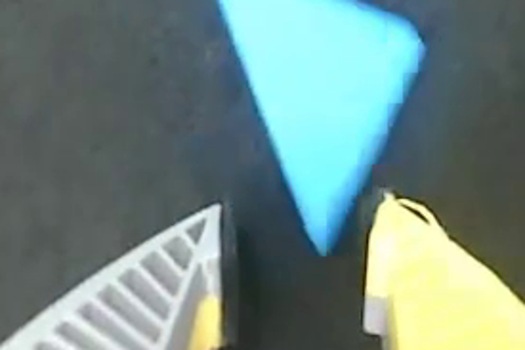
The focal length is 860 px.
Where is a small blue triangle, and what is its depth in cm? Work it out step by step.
Pixel: (331, 60)
Opposite edges: (254, 96), (418, 34)
Span in the image = √((418 - 254)² + (96 - 34)²) = 175 px
Actual span ≈ 2.6 cm
Depth = focal length × actual span / span in the image = 860 × 2.6 / 175 = 12.8 cm
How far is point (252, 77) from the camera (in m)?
0.126
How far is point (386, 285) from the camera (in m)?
0.110
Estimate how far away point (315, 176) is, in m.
0.128
